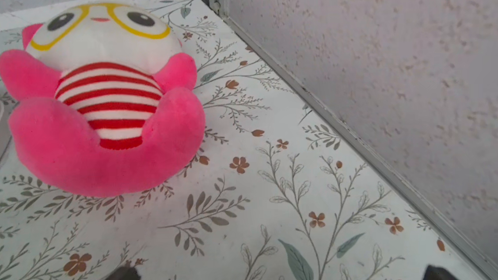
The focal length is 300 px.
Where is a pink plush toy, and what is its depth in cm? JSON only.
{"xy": [107, 123], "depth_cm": 19.6}
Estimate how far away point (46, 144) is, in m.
0.165
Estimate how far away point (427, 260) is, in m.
0.219
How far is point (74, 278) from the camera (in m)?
0.188
